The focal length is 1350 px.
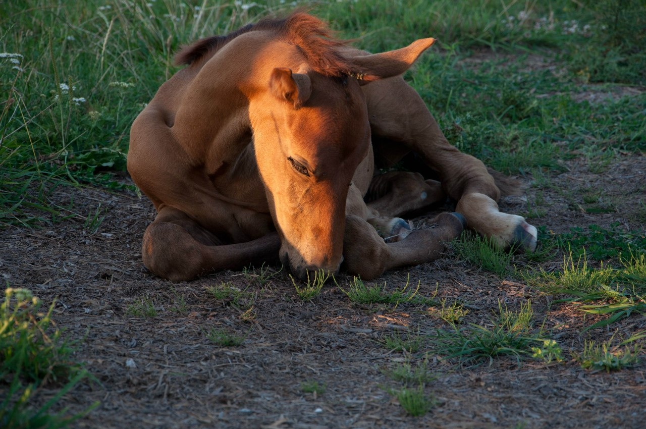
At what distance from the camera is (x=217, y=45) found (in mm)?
7695

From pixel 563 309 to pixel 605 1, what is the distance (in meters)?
8.01

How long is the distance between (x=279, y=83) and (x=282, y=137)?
499mm

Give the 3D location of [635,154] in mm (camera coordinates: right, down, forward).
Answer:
(2635, -505, 11406)

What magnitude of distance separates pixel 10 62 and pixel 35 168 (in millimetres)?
1200

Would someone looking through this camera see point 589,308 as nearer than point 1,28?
Yes

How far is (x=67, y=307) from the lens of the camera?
632 cm

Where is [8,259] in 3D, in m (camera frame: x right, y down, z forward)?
(-1.69, 0.24, 7.26)

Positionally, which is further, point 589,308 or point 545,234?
point 545,234

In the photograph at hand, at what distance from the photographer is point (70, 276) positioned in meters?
7.08

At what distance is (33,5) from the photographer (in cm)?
1289

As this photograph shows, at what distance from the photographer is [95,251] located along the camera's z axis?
799cm

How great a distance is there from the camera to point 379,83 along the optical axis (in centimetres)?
991

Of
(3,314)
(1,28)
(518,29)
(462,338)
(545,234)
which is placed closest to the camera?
(3,314)

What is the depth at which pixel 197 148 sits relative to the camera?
23.6 feet

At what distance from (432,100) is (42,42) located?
366 cm

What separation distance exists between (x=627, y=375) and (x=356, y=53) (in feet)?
9.19

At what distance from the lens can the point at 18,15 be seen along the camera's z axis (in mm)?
12305

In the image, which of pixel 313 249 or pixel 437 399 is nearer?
pixel 437 399

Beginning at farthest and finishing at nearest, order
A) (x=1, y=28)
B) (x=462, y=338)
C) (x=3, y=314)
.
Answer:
(x=1, y=28)
(x=462, y=338)
(x=3, y=314)

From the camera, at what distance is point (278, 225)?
6832 millimetres

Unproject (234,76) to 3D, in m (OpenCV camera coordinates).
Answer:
(-0.44, -0.68, 6.65)

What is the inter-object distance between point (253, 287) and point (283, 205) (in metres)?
0.58
